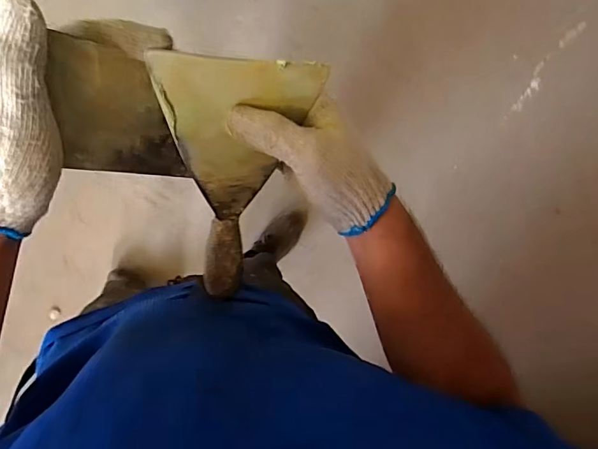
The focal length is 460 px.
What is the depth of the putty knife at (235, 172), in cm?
33.5
